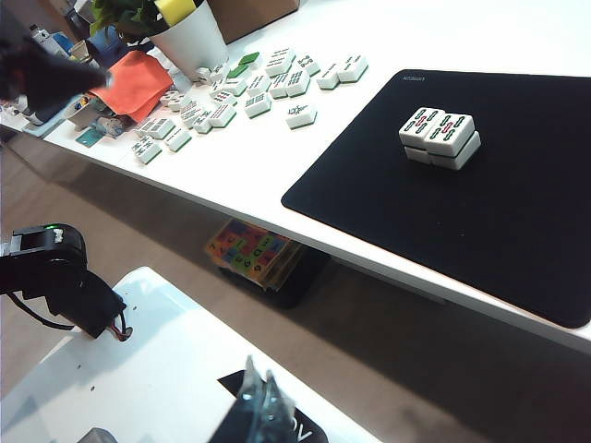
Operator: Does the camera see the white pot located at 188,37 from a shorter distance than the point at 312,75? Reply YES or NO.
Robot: NO
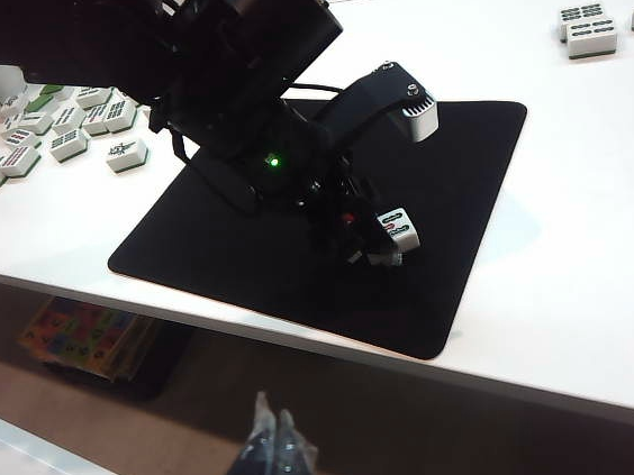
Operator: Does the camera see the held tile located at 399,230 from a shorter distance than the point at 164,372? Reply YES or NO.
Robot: YES
